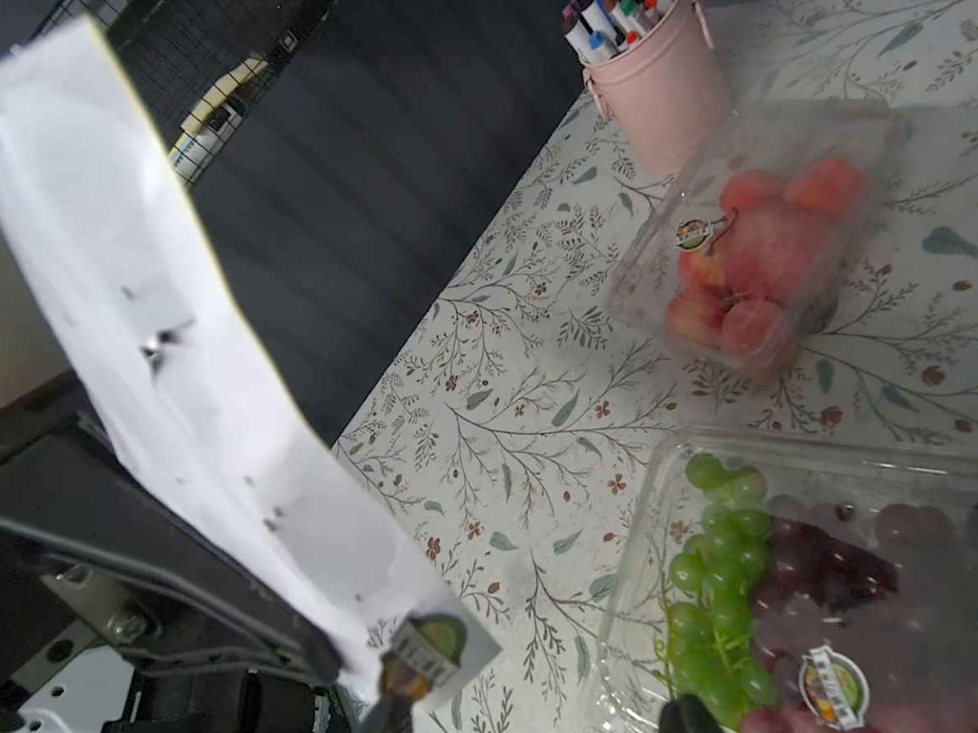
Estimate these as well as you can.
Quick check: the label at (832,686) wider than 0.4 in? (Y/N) Y.
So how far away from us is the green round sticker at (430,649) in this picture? 10.7 cm.
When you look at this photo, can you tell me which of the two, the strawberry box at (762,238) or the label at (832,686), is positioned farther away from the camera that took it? The strawberry box.
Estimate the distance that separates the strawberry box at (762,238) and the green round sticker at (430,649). 29.9 cm.
